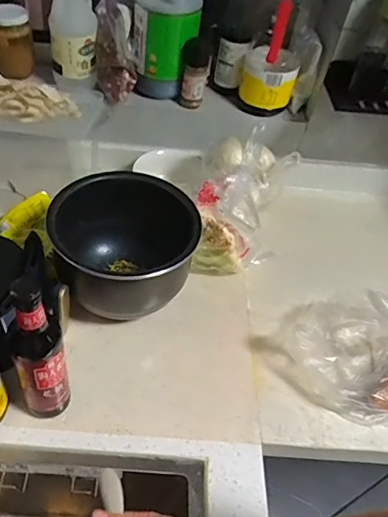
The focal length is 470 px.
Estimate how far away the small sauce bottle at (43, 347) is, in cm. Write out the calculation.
Opposite edges: (25, 276), (49, 417)
Physical size ≈ 17.7 cm
Size in the image = √((49 - 25)² + (417 - 276)²) = 143 px
Depth = focal length · physical size / size in the image = 470 · 17.7 / 143 = 58.2 cm
